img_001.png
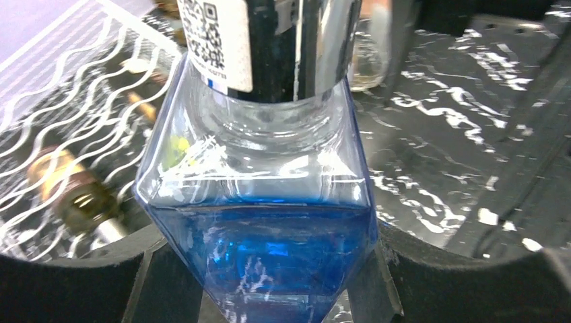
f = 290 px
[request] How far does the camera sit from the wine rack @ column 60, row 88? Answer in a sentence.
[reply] The image puts the wine rack @ column 60, row 88 at a depth of 57.0 centimeters.
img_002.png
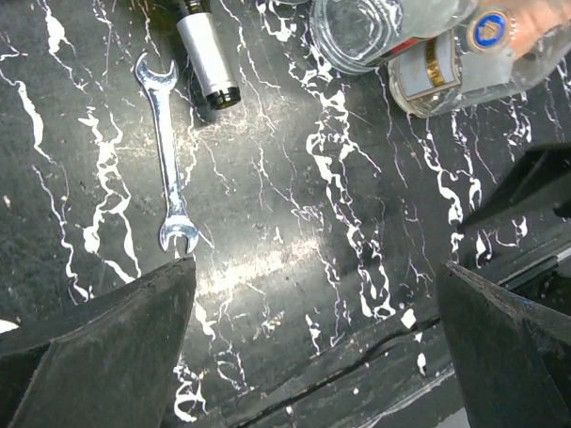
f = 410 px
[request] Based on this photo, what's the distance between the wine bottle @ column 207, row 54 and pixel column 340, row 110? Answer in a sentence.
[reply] The Euclidean distance from the wine bottle @ column 207, row 54 to pixel column 340, row 110 measures 15.5 centimeters.
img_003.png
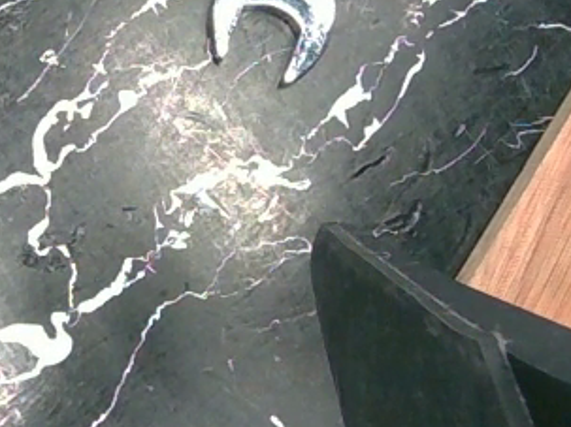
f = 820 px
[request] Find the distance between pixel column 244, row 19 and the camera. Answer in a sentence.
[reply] Relative to the camera, pixel column 244, row 19 sits at a depth of 29.8 centimeters.
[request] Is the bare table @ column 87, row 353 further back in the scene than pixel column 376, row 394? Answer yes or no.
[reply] yes
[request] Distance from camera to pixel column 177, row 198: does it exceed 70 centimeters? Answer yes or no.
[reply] no
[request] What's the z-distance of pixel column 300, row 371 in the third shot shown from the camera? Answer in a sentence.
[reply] Measured from the camera, pixel column 300, row 371 in the third shot shown is 30.0 centimeters away.
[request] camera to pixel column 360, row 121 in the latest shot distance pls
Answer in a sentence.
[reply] From the look of it, pixel column 360, row 121 in the latest shot is 30.6 centimeters from the camera.
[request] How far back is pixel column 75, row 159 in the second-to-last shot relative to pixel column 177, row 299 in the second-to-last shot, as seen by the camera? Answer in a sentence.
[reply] The depth gap between pixel column 177, row 299 in the second-to-last shot and the farther pixel column 75, row 159 in the second-to-last shot is 20.2 centimeters.
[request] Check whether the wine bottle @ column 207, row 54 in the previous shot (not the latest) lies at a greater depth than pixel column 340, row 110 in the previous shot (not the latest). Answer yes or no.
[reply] no
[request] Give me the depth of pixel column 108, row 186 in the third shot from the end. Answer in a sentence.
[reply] From the lens, pixel column 108, row 186 in the third shot from the end is about 45.7 centimeters away.
